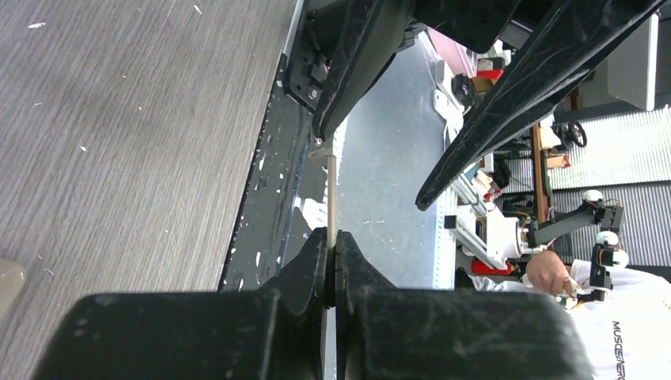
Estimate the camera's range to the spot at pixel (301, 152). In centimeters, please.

About 39.1 cm.

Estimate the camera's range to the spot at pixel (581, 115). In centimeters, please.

About 363.4 cm.

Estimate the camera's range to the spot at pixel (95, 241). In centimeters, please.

About 22.1 cm.

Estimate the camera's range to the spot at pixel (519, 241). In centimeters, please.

About 89.3 cm.

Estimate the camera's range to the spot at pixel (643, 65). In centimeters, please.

About 70.7 cm.

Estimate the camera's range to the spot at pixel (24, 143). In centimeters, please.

About 19.7 cm.

